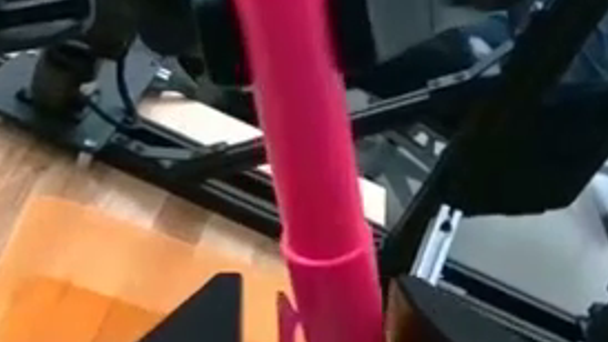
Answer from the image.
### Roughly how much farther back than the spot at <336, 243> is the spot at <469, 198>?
564mm

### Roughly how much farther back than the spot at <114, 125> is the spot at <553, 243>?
2523mm

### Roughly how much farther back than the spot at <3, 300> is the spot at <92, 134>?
175mm

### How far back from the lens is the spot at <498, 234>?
3036mm

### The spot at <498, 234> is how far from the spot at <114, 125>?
2577mm

